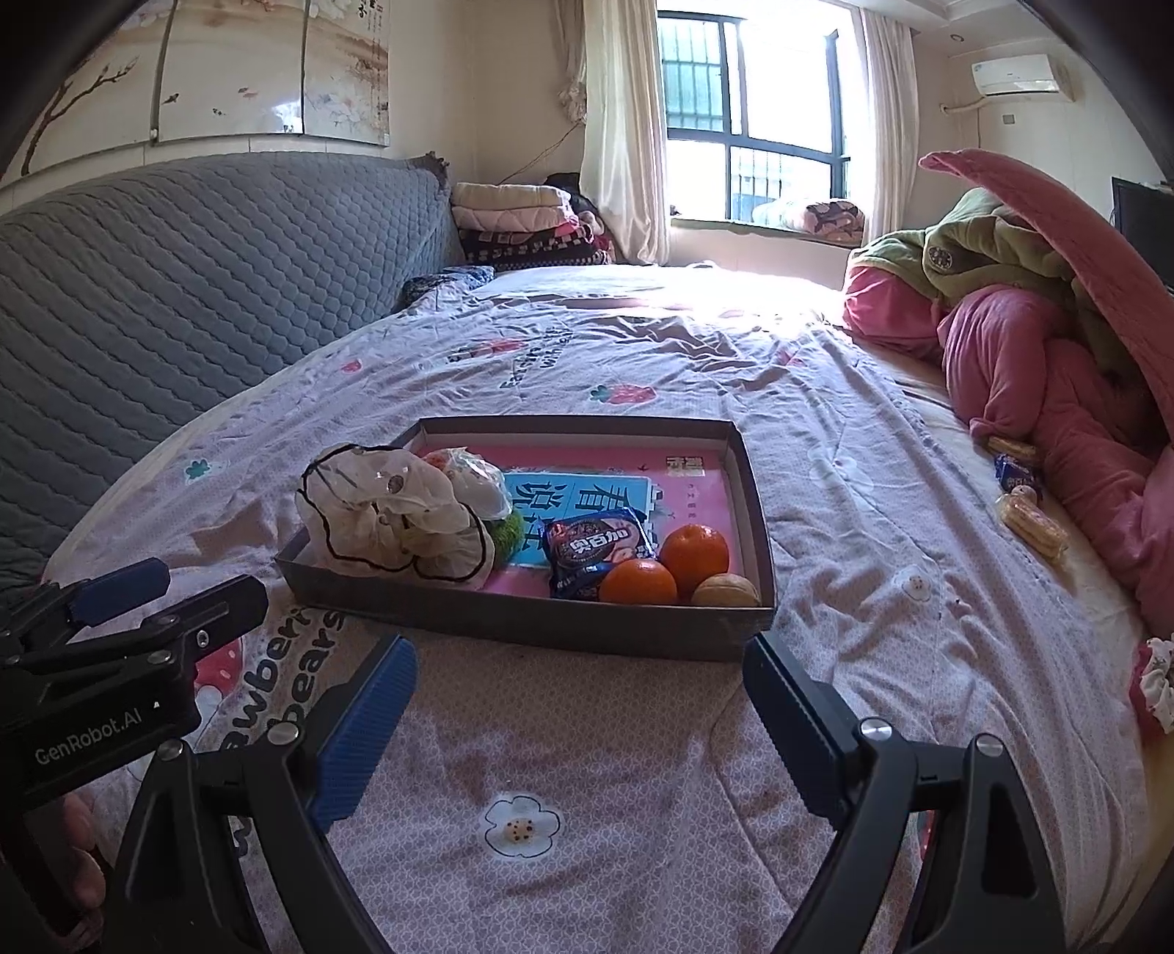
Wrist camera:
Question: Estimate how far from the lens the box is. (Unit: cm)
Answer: 20.6 cm

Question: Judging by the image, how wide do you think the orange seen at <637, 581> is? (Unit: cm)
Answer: 2.2 cm

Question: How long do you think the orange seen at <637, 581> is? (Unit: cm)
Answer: 3.5 cm

